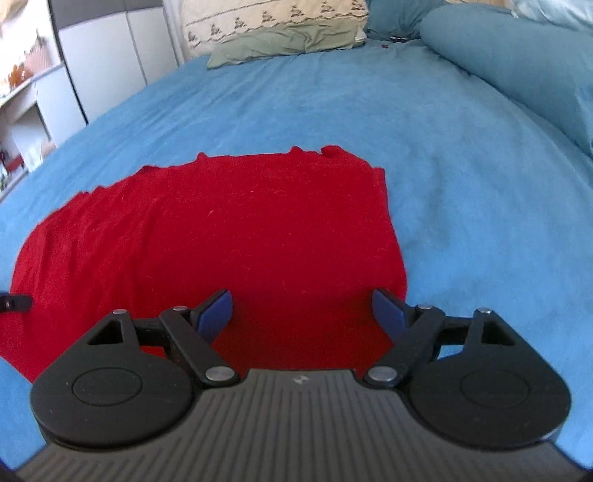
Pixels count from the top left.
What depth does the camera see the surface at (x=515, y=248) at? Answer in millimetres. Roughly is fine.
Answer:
Maybe 172 millimetres.
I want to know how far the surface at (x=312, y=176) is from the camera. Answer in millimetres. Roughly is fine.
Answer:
Roughly 195 millimetres from the viewpoint.
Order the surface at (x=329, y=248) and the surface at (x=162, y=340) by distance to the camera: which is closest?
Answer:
I'd say the surface at (x=162, y=340).
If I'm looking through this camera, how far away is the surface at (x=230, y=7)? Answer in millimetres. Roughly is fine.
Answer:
1034 millimetres from the camera.
